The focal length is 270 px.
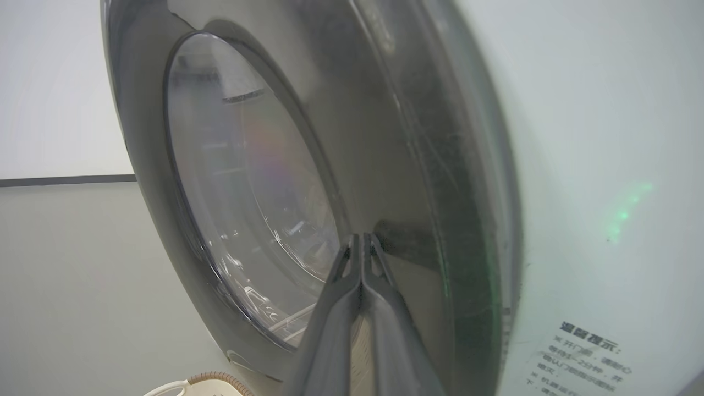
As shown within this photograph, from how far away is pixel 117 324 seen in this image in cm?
62.2

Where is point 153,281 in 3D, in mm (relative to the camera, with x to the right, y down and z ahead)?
(-544, 241, 732)

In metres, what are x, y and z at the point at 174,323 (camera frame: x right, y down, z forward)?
(-0.419, 0.307, 0.628)

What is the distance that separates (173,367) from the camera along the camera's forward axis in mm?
545

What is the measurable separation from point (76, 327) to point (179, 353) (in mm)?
287

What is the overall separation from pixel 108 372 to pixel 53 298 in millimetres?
333

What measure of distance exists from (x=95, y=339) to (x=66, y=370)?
0.077 metres

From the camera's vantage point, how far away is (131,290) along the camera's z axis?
70.1cm

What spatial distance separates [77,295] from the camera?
2.233 ft

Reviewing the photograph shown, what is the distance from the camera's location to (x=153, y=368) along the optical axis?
0.542 m

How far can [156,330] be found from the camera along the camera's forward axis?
618 mm

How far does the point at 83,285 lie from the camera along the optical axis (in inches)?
27.87

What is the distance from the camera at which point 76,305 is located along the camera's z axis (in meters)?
0.661

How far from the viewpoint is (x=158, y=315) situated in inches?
25.46

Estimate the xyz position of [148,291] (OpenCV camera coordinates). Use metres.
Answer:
(-0.539, 0.258, 0.706)
